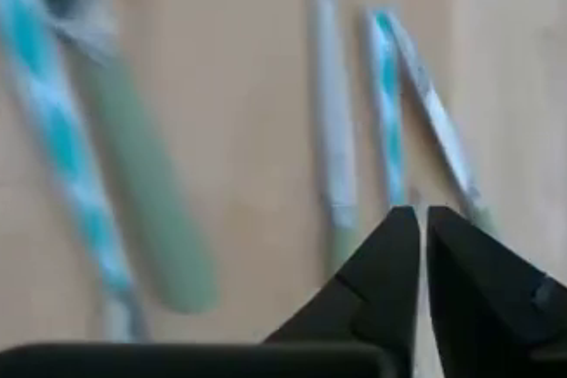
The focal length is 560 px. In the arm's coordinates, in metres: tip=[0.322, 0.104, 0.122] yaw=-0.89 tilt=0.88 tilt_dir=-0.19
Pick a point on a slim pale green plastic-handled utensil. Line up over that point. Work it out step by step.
Slim pale green plastic-handled utensil: pixel (179, 257)
Where the gripper would land: (149, 222)
Error right in the picture ≈ 0.011 m
Error up in the picture ≈ -0.013 m
Picture right, in the arm's axes = (cos(yaw), sin(yaw)) = (cos(-0.89), sin(-0.89)) = (0.629, -0.777)
Picture up, in the arm's axes = (-sin(yaw), cos(yaw)) = (0.777, 0.629)
Move = error right · picture right + error up · picture up = 0.011 · (0.629, -0.777) + (-0.013) · (0.777, 0.629) = (-0.003, -0.017) m
Target = tip + move = (0.322, 0.104) + (-0.003, -0.017) = (0.319, 0.087) m
Distance to move = √((-0.003)² + (-0.017)²) = 0.017 m
Already lined up (within 0.02 m)? 0.017 < 0.02, so yes
